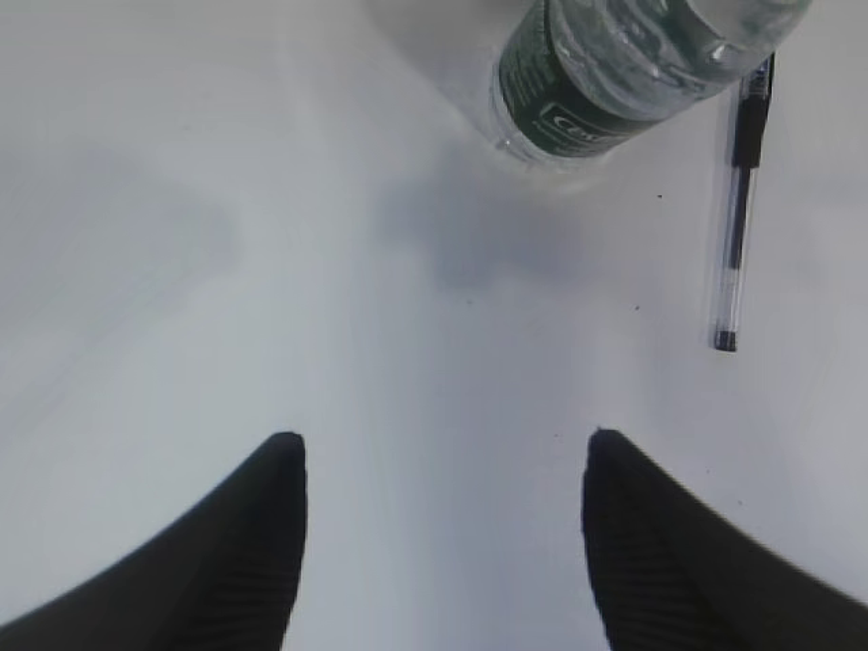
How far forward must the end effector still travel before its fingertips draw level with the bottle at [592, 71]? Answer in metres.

About 0.104 m.

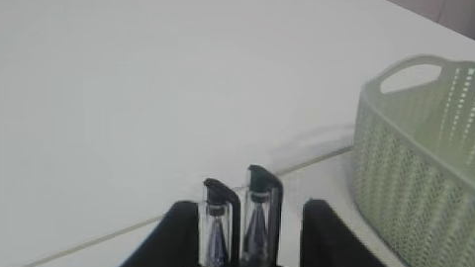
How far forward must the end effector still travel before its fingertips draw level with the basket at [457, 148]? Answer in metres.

About 0.270 m.

